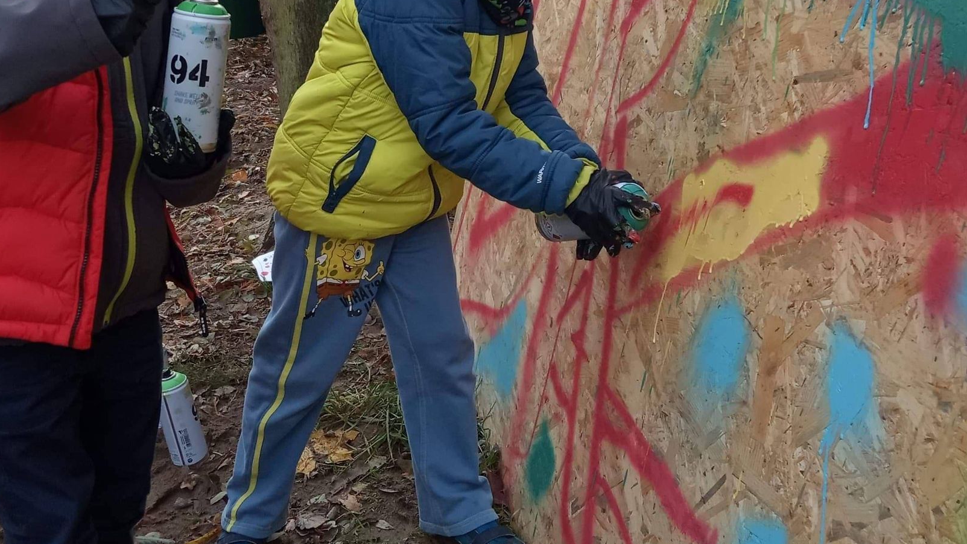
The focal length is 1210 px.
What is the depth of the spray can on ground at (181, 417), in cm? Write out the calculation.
Endpoints: (165, 368), (195, 464)
True span ≈ 27.4 cm
Span in pixels = √((195 - 165)² + (464 - 368)²) = 101 px
Distance from the camera = focal length · true span / span in pixels = 1210 · 27.4 / 101 = 328.3 cm
